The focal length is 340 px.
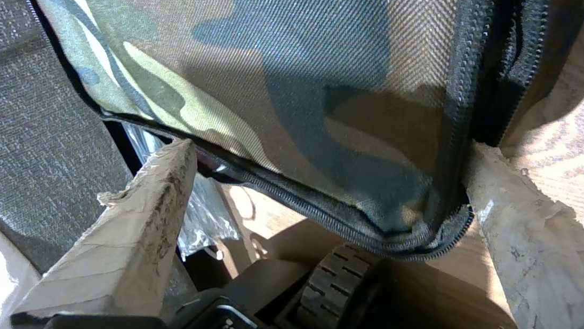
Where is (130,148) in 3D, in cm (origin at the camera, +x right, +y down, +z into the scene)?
(-32.2, -3.1, 69.0)

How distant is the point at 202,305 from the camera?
40.8 cm

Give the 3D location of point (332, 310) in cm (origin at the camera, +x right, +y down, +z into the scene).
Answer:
(4.5, 16.6, 38.4)

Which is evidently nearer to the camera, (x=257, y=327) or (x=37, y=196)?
(x=257, y=327)

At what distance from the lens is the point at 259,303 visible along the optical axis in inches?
16.64

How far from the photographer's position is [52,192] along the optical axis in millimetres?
594

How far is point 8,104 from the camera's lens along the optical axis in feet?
1.676

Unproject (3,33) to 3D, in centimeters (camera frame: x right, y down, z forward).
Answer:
(-38.6, -17.5, 46.7)

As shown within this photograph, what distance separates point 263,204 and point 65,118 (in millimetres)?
360

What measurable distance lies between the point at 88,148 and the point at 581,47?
2.246 ft

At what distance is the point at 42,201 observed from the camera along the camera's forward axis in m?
0.587

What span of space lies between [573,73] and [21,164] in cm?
70.0

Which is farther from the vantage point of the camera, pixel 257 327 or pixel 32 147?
pixel 32 147

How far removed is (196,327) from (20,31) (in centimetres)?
46.3

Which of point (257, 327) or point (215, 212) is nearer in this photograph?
point (257, 327)

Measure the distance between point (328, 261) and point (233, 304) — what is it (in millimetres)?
125

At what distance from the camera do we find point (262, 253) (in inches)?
29.15

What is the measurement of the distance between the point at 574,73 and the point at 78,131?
671mm

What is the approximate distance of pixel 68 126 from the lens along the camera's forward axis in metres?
0.582

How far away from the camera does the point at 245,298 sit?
0.442m

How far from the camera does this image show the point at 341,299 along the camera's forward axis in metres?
0.386
